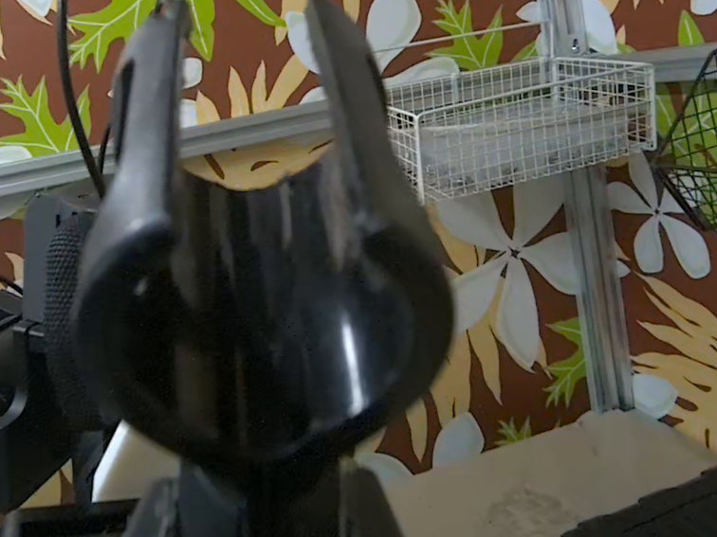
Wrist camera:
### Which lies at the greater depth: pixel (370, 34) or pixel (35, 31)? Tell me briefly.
Pixel (370, 34).

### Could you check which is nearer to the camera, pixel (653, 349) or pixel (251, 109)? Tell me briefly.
Pixel (251, 109).

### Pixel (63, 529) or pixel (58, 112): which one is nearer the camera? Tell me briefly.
The nearer one is pixel (63, 529).

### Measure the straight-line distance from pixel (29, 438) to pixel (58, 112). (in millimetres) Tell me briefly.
approx 466 mm

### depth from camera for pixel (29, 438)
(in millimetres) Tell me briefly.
It's 248 mm away.

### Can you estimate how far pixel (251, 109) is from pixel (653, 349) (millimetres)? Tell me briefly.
553 mm

